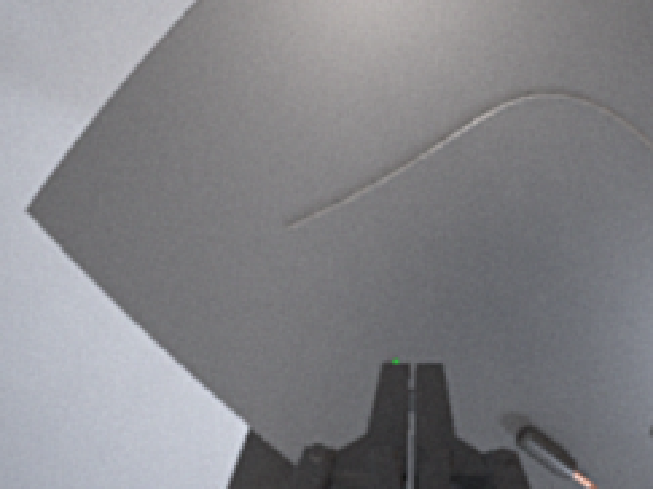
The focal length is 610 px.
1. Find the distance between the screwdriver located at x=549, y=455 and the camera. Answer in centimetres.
46.0
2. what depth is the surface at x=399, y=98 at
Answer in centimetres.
38.7
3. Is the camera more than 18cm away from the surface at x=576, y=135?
Yep
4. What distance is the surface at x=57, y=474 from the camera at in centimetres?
184.4
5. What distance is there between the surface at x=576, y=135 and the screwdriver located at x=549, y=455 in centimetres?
26.2
